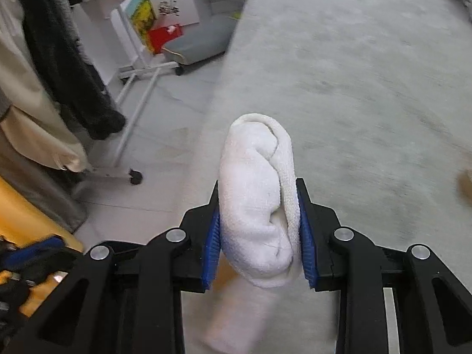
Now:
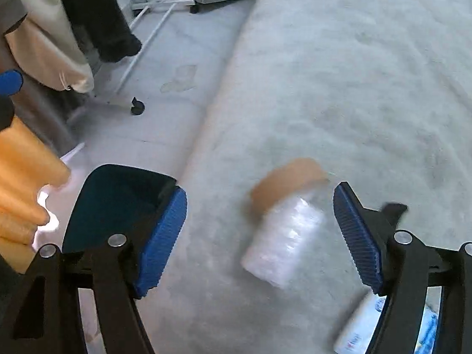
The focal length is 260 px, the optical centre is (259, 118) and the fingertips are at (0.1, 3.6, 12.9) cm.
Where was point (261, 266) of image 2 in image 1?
[222, 339]
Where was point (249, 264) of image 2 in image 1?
[210, 338]
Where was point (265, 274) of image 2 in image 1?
[228, 347]
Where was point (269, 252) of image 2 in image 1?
[229, 324]
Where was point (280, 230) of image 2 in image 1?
[238, 303]
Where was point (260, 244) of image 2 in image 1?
[219, 318]
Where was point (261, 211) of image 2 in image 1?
[221, 285]
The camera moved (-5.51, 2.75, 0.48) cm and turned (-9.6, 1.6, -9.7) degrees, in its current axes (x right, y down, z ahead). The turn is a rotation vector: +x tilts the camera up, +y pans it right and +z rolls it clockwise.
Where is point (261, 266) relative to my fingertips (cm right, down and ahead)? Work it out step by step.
In image 1: (222, 339)
Lens distortion: too large to triangulate
Depth ≈ 14.8 cm
Right of the camera ≈ 0.1 cm
Down from the camera ≈ 9.6 cm
From the fingertips = (right, down, depth) - fingertips = (0.1, 9.6, 14.8) - (0.1, 3.6, 12.9) = (0.0, 6.0, 1.9) cm
If I closed now, would that point be between the fingertips? no
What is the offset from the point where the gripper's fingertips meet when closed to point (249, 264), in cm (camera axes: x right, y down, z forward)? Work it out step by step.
In image 1: (210, 338)
Lens distortion: too large to triangulate
Depth ≈ 15.2 cm
Right of the camera ≈ -0.7 cm
Down from the camera ≈ 9.6 cm
From the fingertips = (right, down, depth) - fingertips = (-0.7, 9.6, 15.2) - (0.1, 3.6, 12.9) = (-0.8, 6.0, 2.3) cm
If I closed now, would that point be between the fingertips? no
